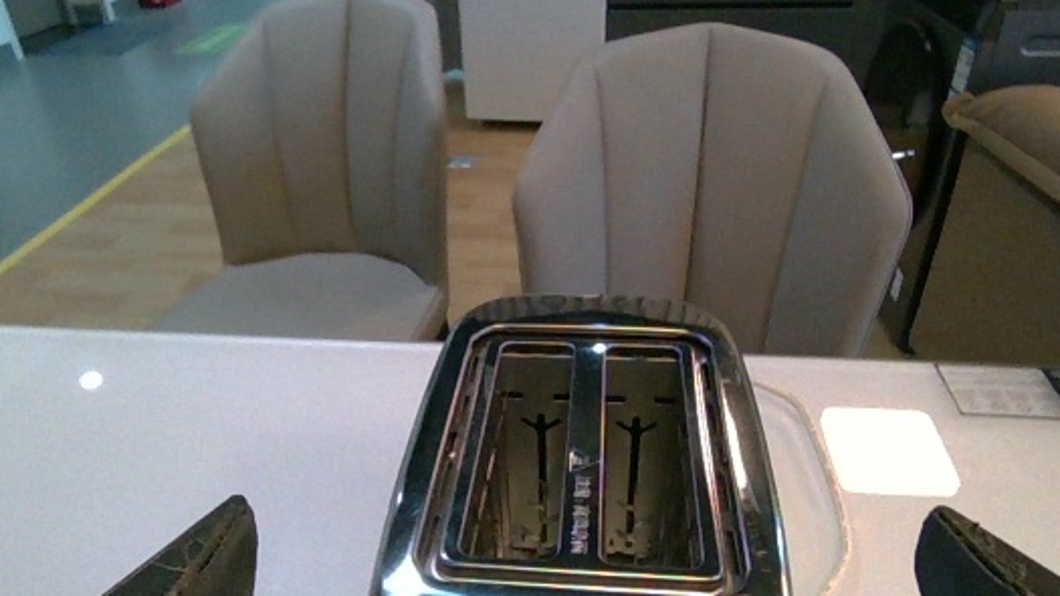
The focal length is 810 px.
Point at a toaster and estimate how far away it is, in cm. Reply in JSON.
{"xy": [584, 566], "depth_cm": 28.7}
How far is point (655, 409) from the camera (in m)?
0.419
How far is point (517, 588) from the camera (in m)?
0.278
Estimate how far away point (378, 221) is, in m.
1.479
